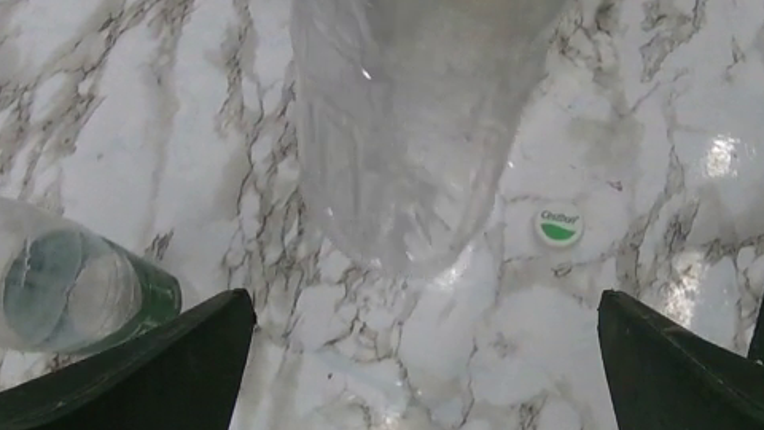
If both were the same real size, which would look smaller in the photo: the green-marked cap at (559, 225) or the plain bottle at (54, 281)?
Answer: the green-marked cap
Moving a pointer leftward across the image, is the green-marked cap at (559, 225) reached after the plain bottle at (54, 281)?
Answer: no
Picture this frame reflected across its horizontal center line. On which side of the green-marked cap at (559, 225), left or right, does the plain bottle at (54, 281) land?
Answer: left
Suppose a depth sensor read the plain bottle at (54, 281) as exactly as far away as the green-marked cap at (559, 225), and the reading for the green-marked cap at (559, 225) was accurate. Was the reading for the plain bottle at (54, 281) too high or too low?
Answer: too high
